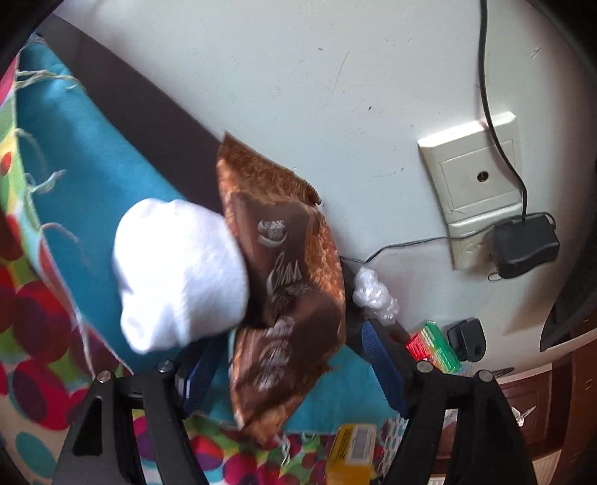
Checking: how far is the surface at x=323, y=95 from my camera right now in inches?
5 in.
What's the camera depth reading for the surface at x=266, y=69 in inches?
5 in.
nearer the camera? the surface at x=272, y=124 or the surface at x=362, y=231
The surface at x=272, y=124.
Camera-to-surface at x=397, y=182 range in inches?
6 in.
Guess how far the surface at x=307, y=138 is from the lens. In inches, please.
6 in.
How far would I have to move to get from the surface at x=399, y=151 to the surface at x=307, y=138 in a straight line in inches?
3 in.
